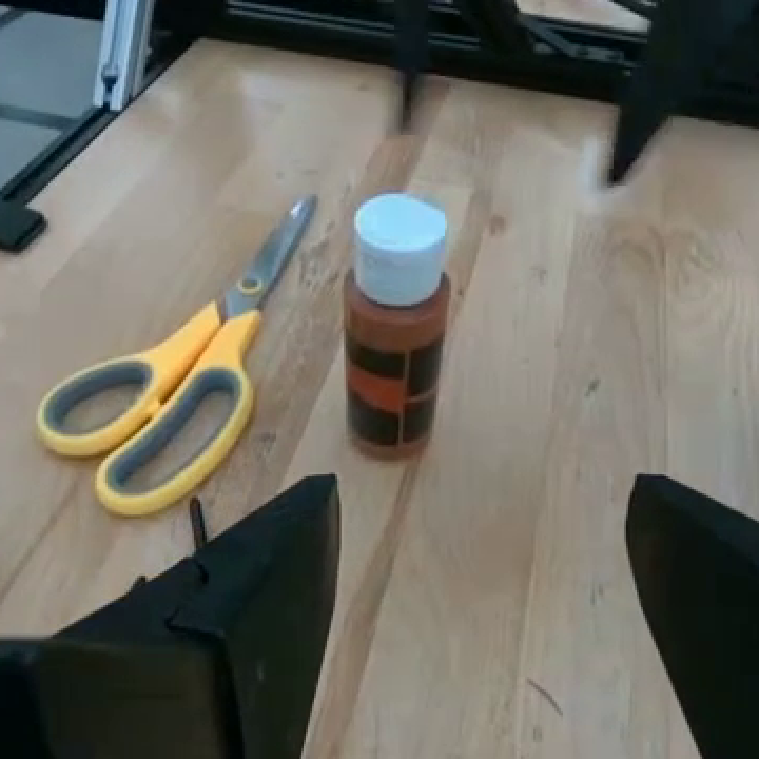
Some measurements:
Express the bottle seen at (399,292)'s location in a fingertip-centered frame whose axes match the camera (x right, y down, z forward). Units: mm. (-15, -45, 90)
